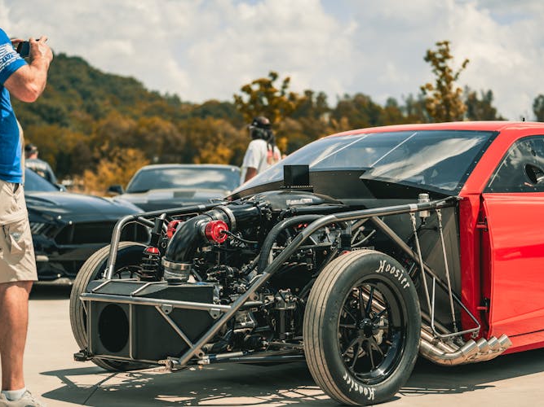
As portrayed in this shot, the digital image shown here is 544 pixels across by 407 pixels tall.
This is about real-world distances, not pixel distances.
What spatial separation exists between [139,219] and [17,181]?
4.53ft

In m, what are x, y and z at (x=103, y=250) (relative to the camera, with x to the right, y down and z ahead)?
(-1.07, 0.30, 5.66)

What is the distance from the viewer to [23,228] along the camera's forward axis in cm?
441

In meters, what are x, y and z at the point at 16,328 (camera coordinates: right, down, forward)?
(-1.24, 0.61, 4.35)

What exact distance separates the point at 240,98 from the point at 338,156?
34802 millimetres

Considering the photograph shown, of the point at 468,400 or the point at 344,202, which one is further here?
the point at 344,202

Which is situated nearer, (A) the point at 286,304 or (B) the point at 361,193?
(A) the point at 286,304

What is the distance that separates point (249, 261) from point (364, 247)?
699 mm

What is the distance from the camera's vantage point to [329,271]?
15.2 ft

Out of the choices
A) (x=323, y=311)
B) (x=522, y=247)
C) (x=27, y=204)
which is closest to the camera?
(x=323, y=311)

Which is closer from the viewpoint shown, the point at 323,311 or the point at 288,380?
the point at 323,311

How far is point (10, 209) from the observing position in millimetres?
4388

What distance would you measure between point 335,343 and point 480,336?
1139 millimetres

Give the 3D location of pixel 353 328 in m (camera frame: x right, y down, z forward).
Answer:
(0.44, 0.67, 4.77)

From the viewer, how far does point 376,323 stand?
16.0 feet

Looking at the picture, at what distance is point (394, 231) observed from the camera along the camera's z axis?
536cm

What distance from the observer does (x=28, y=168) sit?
11.1 m

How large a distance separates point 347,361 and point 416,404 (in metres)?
0.43

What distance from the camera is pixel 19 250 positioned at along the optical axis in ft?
14.3

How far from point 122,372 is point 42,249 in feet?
12.9

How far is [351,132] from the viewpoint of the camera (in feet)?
21.7

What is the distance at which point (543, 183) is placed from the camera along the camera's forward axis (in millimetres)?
5820

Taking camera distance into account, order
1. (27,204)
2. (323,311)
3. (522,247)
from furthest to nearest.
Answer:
(27,204) → (522,247) → (323,311)
